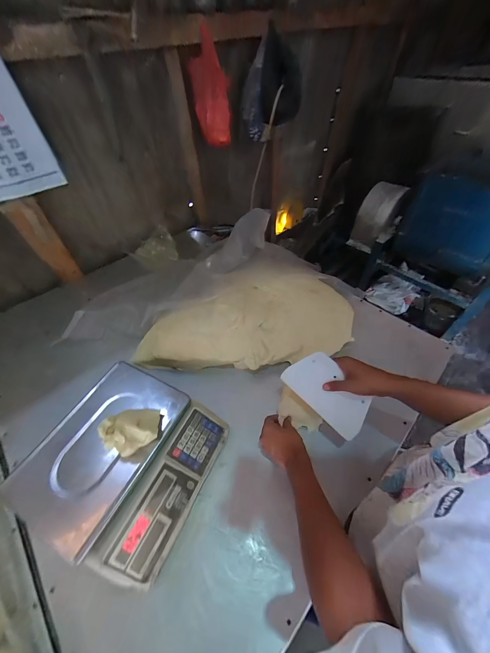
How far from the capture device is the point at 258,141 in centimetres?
131.3

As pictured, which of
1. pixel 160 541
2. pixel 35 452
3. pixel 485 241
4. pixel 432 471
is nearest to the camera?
pixel 432 471

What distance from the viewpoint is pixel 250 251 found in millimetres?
879

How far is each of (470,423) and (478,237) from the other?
4.891 ft

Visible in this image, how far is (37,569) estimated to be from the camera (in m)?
0.47

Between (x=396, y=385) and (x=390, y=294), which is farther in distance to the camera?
(x=390, y=294)

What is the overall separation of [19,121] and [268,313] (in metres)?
0.93

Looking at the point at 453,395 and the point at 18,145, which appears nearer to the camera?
the point at 453,395

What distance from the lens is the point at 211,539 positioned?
0.49 m

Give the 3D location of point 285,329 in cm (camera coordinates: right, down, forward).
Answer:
(11.4, 0.9, 70.4)

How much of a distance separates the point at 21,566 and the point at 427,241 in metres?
2.17

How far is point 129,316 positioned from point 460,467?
2.688ft

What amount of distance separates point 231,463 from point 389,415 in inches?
16.27

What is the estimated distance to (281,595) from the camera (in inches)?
17.27

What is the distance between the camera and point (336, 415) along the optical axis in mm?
534

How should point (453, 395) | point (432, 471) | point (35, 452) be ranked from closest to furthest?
point (432, 471) → point (453, 395) → point (35, 452)

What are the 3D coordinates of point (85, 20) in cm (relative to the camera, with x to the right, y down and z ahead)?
(-47.4, -90.7, 73.4)

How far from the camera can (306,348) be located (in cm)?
70.9

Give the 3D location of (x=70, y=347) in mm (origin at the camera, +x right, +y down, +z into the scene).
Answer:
(-542, 65, 771)

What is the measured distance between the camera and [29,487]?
50.4cm

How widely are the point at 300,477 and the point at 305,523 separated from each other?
0.225 feet

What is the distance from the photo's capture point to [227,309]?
0.71m

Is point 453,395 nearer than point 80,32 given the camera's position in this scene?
Yes
